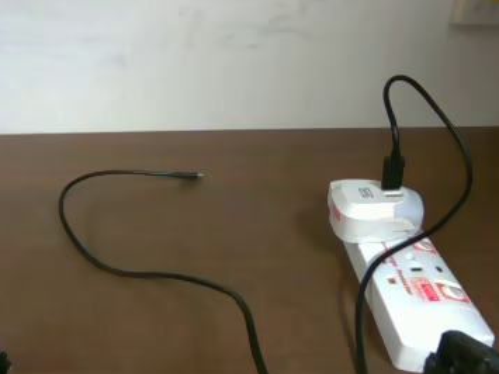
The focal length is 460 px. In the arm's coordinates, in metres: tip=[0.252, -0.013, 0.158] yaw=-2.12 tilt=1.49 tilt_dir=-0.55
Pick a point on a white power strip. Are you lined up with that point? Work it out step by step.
White power strip: at (418, 298)
Spot straight below the gripper: below the image
Offset right in the image: about 0.130 m
Offset up in the image: about 0.166 m
Image right, in the arm's axes = (cos(yaw), sin(yaw)) = (cos(-2.12), sin(-2.12)) = (-0.522, -0.853)
Image up, in the arm's axes = (-sin(yaw), cos(yaw)) = (0.853, -0.522)
Move = offset right * image right + offset up * image up = 0.130 * (-0.522, -0.853) + 0.166 * (0.853, -0.522) = (0.074, -0.198) m
Goal = tip + move = (0.252, -0.013) + (0.074, -0.198) = (0.326, -0.211) m
Length of the move = sqrt(0.074^2 + (-0.198)^2) = 0.211 m
Lined up (within 0.02 m)? 0.211 >= 0.02, so no
